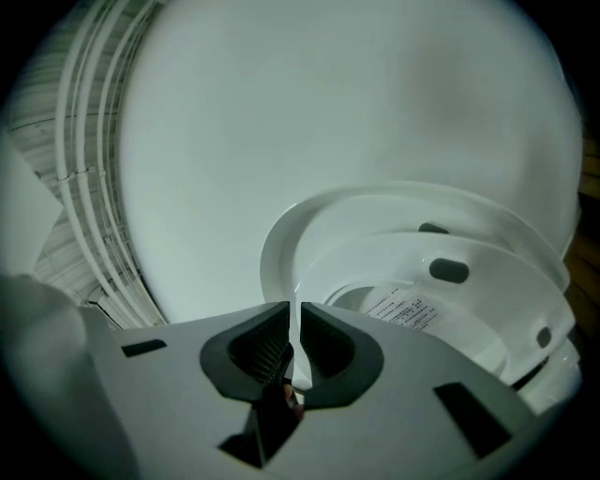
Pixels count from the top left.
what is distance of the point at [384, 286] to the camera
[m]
0.175 m.
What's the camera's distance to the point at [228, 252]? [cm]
31.3 cm.
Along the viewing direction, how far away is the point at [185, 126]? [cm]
24.3 cm.
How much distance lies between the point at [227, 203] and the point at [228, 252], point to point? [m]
0.115 m.
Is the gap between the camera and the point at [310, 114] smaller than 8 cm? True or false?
False.
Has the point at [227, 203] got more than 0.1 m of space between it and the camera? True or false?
True.
